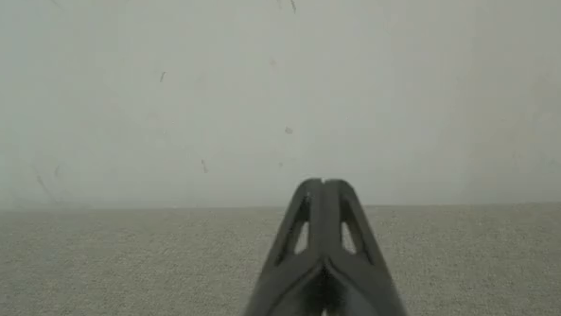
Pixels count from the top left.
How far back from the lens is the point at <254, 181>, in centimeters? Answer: 62.8
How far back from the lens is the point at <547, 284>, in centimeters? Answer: 32.4
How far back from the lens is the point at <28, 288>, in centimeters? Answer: 40.3
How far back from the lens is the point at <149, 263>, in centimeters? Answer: 41.2
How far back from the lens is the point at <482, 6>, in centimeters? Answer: 45.7
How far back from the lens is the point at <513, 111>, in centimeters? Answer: 50.3
